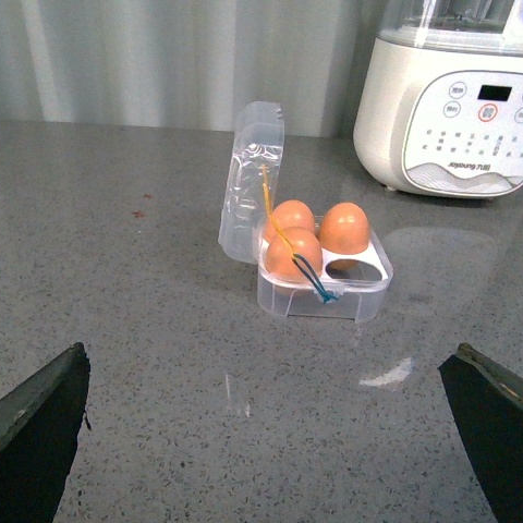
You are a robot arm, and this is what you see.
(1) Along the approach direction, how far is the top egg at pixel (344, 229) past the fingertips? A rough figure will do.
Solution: around 23 cm
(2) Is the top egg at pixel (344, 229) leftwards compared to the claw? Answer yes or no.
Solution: no
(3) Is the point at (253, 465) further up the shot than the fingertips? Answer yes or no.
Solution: no
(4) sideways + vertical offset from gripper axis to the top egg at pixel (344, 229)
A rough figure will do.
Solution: 8 cm right / 7 cm down
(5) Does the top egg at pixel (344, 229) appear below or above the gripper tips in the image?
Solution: above
